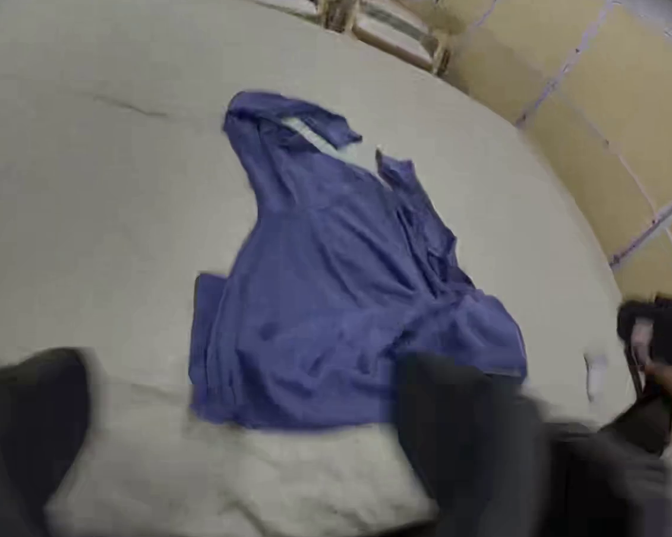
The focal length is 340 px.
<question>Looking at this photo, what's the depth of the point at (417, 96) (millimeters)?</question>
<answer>Depth: 860 millimeters.</answer>
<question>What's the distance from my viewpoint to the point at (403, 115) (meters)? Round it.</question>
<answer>It's roughly 0.72 meters from the lens.</answer>
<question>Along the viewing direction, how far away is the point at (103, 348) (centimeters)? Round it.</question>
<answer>Approximately 22 centimeters.</answer>
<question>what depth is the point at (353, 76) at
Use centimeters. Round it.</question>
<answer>Maybe 73 centimeters.</answer>
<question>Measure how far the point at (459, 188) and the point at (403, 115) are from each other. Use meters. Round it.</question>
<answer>About 0.22 meters, straight-line.</answer>
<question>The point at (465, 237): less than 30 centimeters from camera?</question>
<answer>No</answer>
